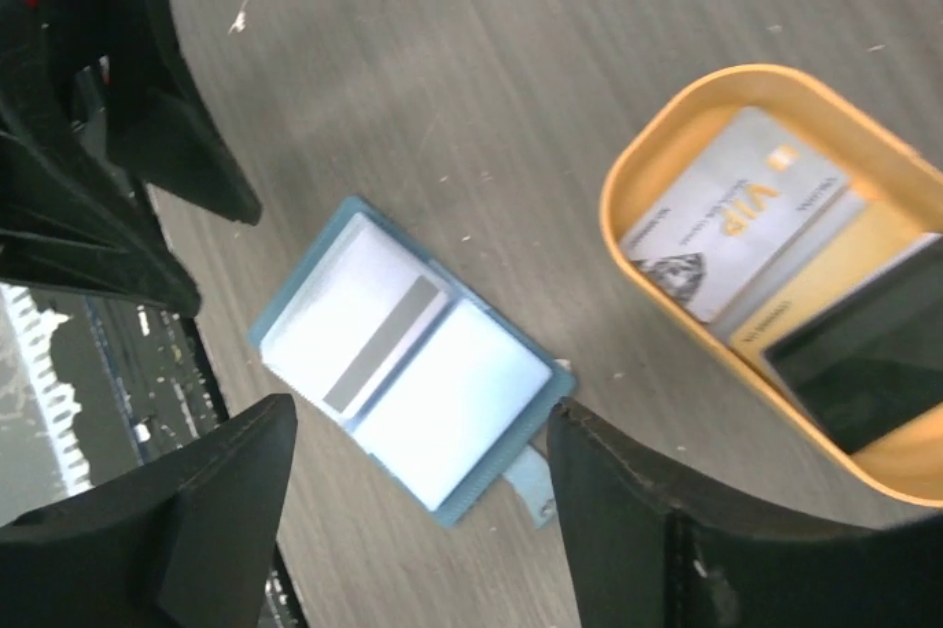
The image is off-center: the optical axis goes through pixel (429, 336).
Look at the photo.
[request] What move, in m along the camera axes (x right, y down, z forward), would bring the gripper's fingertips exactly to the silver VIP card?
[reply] [0.148, -0.085, 0.111]
